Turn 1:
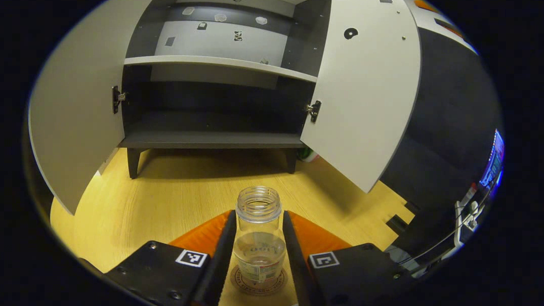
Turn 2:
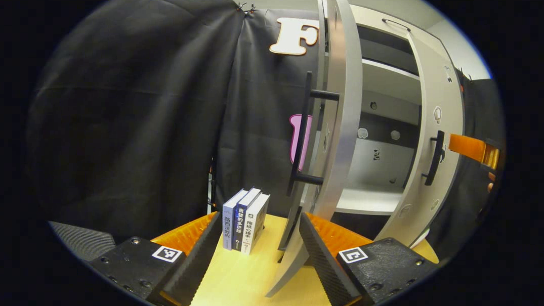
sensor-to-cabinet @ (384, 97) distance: 52 centimeters
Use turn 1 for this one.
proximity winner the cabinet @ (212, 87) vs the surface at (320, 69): the surface at (320, 69)
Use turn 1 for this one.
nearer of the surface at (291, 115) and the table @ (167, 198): the table @ (167, 198)
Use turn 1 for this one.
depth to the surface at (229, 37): 42 centimeters
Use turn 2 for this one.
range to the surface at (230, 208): 44 centimeters
